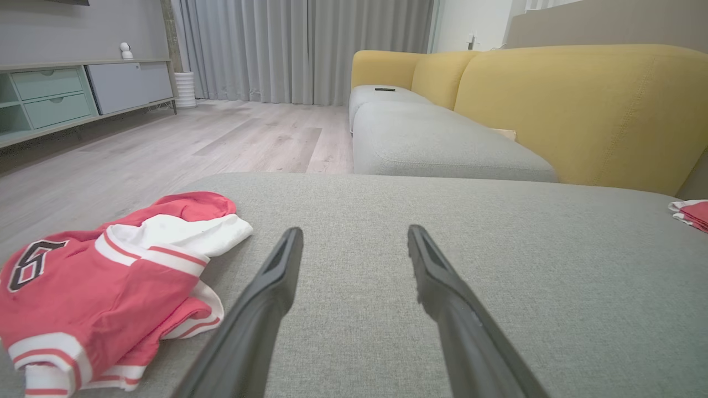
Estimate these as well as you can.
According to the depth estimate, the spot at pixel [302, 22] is 330 cm from the camera.
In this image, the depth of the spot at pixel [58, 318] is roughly 18 cm.
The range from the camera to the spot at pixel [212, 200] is 39 cm.
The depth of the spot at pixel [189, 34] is 330 cm.
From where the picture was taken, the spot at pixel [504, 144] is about 89 cm away.
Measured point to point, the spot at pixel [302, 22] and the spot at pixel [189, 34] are 144 cm apart.
